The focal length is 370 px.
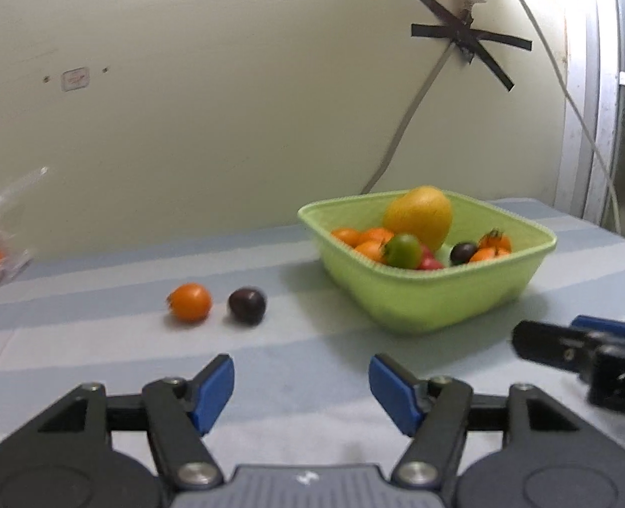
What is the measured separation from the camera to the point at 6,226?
348mm

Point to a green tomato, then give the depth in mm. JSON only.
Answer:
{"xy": [403, 250], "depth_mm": 248}

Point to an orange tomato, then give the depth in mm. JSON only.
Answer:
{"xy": [190, 302], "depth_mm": 251}

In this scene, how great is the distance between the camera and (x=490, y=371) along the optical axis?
0.650 ft

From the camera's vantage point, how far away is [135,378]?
20.3 cm

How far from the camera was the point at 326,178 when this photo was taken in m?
0.47

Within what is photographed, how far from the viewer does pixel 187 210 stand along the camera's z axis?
431mm

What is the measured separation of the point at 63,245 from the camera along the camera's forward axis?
1.299 feet

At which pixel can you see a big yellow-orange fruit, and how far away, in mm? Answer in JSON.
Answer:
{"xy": [418, 217], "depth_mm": 310}

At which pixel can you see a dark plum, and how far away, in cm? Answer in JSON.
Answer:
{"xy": [247, 306], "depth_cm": 25.2}

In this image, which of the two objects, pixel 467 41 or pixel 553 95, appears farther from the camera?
pixel 553 95

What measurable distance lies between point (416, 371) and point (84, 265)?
371 mm

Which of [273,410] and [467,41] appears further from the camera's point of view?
[467,41]

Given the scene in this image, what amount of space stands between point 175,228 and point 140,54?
21.7 cm

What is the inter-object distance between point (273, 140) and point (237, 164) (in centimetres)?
5.1

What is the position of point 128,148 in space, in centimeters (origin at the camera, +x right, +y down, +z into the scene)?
(-21.2, -12.4, 38.2)

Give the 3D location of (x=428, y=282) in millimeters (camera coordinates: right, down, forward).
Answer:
(64, 15, 197)

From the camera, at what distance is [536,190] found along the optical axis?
0.57 metres

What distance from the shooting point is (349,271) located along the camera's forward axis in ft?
0.80

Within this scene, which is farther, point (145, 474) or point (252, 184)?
point (252, 184)

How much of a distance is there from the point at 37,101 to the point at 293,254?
0.36 metres

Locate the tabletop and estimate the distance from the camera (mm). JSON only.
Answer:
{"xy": [49, 362], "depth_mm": 210}

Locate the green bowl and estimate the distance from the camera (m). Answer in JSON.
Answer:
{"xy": [438, 302], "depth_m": 0.215}
